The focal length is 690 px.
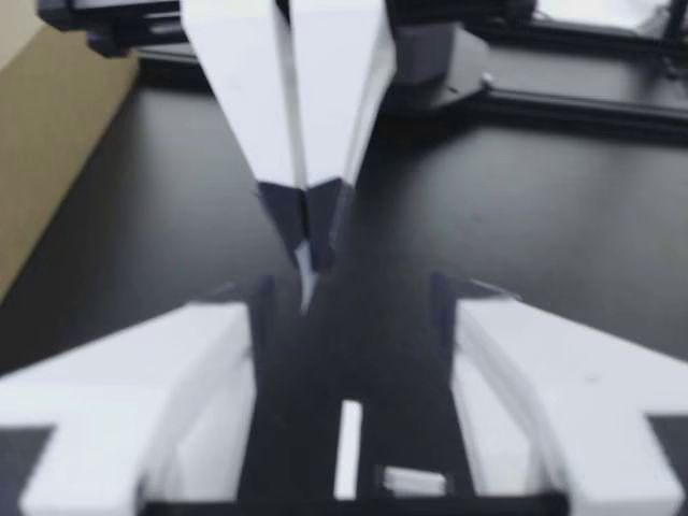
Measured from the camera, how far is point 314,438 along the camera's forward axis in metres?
0.37

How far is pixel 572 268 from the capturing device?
1.587ft

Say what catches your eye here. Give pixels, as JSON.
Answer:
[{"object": "tape", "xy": [305, 283]}]

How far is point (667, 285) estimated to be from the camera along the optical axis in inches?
18.90

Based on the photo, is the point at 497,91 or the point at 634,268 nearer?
the point at 634,268

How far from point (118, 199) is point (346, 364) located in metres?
0.22

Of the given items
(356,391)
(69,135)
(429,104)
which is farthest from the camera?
(429,104)

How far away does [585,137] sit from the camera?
606 mm

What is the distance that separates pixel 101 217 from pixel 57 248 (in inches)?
1.53

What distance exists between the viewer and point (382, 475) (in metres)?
0.36

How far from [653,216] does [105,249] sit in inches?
15.96

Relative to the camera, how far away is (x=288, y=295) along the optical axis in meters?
0.44

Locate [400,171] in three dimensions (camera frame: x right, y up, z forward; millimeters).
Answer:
(28, 66, 547)

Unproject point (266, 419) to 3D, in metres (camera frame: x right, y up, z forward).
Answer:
(-0.054, -0.091, 0.375)

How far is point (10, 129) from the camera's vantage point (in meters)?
0.40

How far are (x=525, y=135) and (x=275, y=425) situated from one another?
0.35m

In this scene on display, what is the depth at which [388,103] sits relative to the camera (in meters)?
0.58

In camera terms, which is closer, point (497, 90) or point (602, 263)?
point (602, 263)
